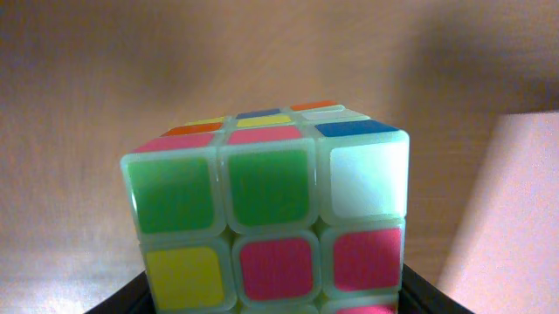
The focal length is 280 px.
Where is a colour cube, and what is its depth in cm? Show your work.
Location: (266, 188)
Edges: (132, 207), (405, 207)
Apparent size = 405 − 132 = 273 px
Physical size ≈ 5.7 cm
Distance = focal length × physical size / apparent size = 280 × 5.7 / 273 = 5.8 cm
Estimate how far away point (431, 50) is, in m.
0.199
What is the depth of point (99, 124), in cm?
18.5
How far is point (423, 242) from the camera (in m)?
0.212
